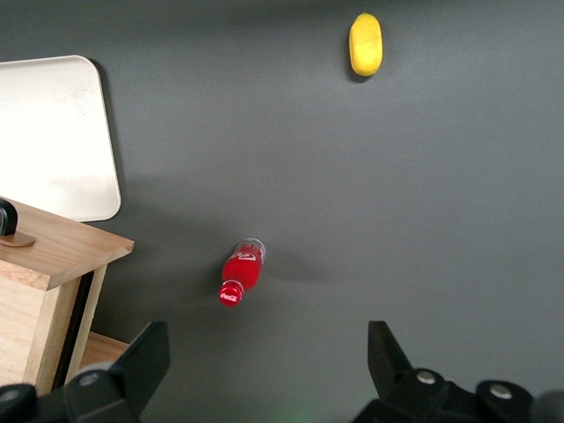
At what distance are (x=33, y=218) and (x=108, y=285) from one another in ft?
0.893

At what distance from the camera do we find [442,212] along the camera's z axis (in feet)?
1.902

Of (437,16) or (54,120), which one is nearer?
(437,16)

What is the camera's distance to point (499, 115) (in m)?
0.551

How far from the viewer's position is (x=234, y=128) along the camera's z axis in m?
0.562

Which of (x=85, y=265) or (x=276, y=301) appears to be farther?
(x=276, y=301)

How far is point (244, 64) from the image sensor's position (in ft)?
1.785

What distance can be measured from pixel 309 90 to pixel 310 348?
17.99 inches

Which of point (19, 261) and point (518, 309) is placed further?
point (518, 309)

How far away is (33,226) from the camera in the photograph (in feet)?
1.182

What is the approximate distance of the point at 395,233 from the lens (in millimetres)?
588

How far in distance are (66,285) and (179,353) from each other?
1.197ft

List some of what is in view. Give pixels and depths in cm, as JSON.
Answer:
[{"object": "bottle", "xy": [240, 271], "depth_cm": 45.8}]

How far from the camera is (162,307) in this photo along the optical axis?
2.030 ft

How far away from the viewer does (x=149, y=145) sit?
1.869ft

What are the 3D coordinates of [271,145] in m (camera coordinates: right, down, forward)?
(-0.024, -0.110, 0.566)

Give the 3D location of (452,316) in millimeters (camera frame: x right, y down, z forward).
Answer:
(302, 191, 613)

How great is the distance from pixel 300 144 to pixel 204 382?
47.9 cm
